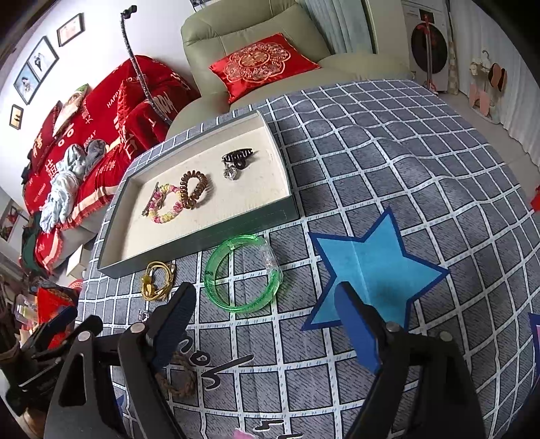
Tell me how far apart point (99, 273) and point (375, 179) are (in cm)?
45.1

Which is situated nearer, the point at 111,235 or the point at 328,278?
the point at 328,278

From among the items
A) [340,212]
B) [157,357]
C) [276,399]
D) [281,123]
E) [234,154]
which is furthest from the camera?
[281,123]

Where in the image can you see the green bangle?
(243,274)

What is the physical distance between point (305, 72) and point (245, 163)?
2.216 feet

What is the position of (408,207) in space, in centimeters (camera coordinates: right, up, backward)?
(14.2, 2.3, -16.8)

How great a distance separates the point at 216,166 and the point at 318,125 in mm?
166

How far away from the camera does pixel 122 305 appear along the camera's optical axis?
222 mm

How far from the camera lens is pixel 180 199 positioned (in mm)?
277

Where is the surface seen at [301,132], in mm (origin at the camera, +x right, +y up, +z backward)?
(55, 145, -280)

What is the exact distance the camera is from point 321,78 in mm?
567

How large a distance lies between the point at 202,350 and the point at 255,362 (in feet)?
0.176

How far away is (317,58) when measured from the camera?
0.808 metres

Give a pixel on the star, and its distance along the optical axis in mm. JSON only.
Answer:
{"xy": [371, 267], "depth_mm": 156}

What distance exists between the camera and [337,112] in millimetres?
283

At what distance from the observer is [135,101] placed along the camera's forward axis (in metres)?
0.789

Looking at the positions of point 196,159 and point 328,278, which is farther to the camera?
point 196,159

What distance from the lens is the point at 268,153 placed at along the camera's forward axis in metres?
0.274

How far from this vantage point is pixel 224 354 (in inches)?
6.15
